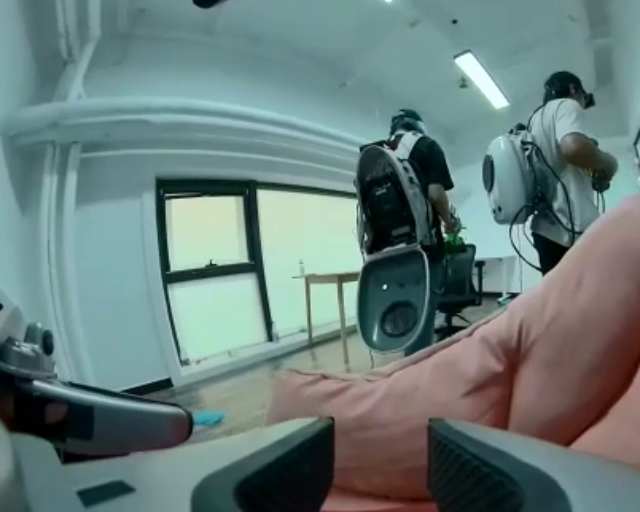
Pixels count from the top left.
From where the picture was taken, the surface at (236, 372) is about 1.9m away.
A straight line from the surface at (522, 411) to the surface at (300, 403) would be 0.3m long.
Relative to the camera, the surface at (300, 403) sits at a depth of 0.3m.
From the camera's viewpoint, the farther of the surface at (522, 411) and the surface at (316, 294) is the surface at (316, 294).
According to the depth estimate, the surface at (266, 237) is 2.6m from the camera.
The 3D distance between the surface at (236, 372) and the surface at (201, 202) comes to 1.6m.
